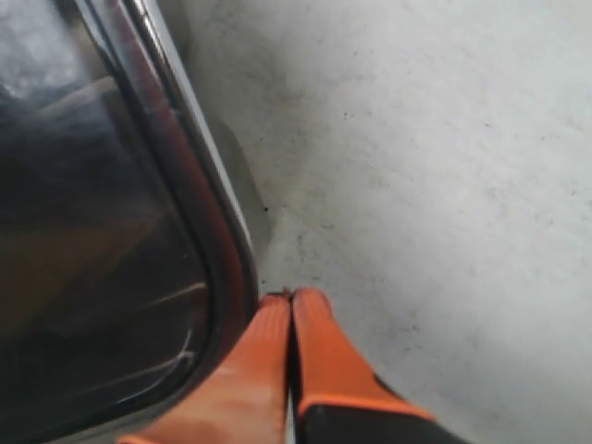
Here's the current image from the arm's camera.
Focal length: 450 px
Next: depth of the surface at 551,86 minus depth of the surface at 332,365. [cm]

7.2 cm

